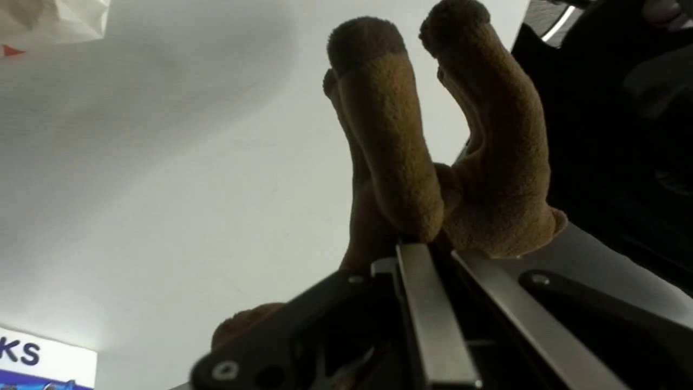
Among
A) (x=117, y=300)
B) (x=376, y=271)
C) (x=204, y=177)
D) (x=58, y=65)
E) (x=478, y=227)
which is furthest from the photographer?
(x=117, y=300)

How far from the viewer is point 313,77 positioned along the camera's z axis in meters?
0.282

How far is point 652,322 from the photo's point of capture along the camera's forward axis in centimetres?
10.1

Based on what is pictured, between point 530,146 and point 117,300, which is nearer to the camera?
point 530,146

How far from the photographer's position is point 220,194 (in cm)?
32.2

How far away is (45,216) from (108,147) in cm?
7.5

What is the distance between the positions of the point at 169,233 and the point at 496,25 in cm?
30.7

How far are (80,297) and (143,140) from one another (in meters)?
0.168

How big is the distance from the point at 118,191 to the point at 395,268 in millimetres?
247

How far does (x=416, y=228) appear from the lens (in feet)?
0.450

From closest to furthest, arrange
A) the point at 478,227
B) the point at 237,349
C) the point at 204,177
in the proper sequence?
the point at 237,349
the point at 478,227
the point at 204,177

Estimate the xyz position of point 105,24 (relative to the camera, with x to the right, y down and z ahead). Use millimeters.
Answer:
(-138, -98, 226)

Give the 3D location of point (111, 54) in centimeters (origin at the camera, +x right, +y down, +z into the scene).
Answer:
(-14.1, -8.5, 23.6)

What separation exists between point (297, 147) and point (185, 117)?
0.085 m

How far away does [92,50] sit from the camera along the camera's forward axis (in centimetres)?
23.2

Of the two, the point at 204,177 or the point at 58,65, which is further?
the point at 204,177

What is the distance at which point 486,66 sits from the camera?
0.439 feet

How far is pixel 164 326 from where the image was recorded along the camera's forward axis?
395mm

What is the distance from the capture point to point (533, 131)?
141 mm

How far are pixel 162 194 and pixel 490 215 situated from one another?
0.816ft

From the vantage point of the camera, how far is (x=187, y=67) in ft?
0.831

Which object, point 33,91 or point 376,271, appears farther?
point 33,91

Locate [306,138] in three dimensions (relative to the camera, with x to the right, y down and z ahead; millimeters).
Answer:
(-33, -46, 313)
